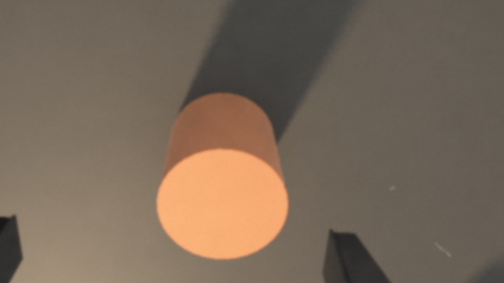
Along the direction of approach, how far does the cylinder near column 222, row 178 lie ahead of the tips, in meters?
approx. 0.030 meters

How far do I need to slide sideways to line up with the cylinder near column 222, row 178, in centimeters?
1.2 centimeters right

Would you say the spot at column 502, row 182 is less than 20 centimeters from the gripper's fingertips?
yes

